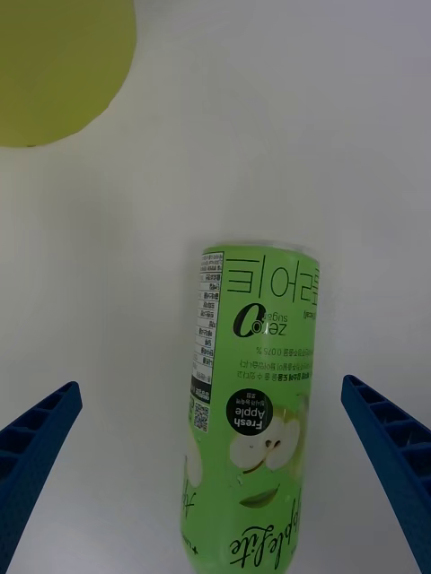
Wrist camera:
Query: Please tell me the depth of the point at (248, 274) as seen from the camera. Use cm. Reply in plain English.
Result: The camera sees the point at (248, 274) at a depth of 16.4 centimetres.
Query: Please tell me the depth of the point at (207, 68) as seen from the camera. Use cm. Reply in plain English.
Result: The camera sees the point at (207, 68) at a depth of 23.6 centimetres.
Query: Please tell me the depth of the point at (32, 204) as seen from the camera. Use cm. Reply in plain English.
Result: The camera sees the point at (32, 204) at a depth of 23.7 centimetres.
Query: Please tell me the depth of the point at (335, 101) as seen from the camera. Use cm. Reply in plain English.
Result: The camera sees the point at (335, 101) at a depth of 22.8 centimetres.
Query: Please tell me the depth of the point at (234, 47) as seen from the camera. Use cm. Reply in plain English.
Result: The camera sees the point at (234, 47) at a depth of 23.5 centimetres.
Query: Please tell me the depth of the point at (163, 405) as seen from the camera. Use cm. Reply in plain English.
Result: The camera sees the point at (163, 405) at a depth of 22.4 centimetres.
